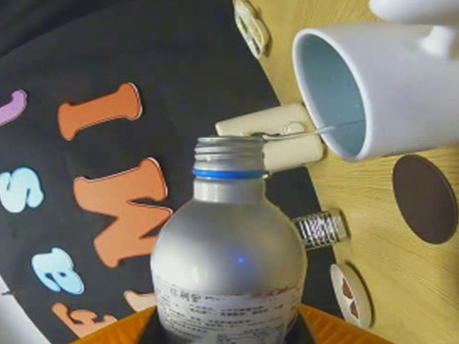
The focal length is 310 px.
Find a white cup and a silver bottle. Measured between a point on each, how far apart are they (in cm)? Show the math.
White cup: at (435, 91), depth: about 8.6 cm
Silver bottle: at (227, 258), depth: about 9.9 cm
Offset in the image plane: about 10.4 cm
Depth offset = 9.9 - 8.6 = 1.3 cm
Straight-line distance = sqrt(offset in the image plane^2 + depth offset^2) = sqrt(10.4^2 + 1.3^2) = 10.5 cm
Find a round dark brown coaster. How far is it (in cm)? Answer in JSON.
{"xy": [422, 190], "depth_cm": 21.8}
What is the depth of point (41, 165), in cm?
89.6
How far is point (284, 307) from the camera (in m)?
0.11
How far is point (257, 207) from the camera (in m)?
0.11
